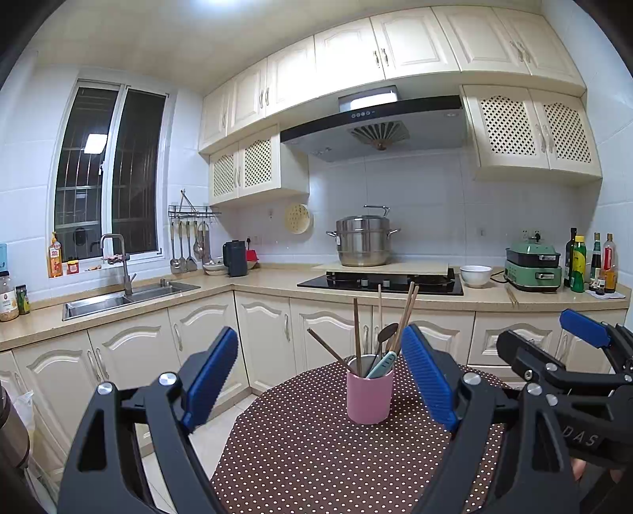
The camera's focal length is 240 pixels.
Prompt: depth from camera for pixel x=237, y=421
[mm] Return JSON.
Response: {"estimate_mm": 370}

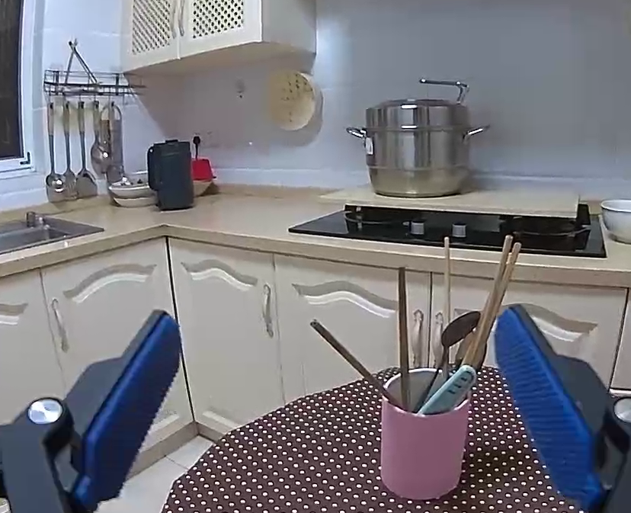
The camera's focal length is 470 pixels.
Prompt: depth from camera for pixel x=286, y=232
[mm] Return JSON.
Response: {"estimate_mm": 1179}

